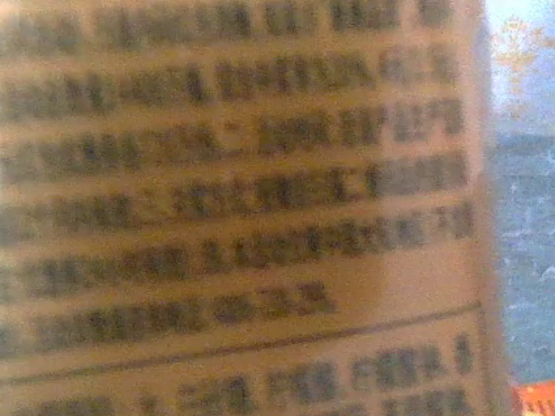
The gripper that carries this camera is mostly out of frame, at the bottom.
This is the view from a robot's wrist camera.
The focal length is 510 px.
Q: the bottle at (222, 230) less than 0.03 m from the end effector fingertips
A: no
